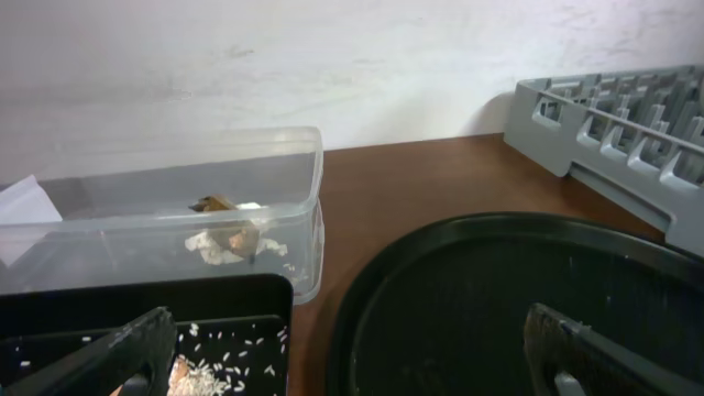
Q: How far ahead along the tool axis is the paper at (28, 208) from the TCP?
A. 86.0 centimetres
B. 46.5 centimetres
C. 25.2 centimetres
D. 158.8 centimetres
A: C.
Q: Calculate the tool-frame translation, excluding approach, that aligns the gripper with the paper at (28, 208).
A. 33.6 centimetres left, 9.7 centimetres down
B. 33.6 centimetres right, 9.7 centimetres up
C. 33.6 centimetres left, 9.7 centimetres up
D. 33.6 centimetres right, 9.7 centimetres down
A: A.
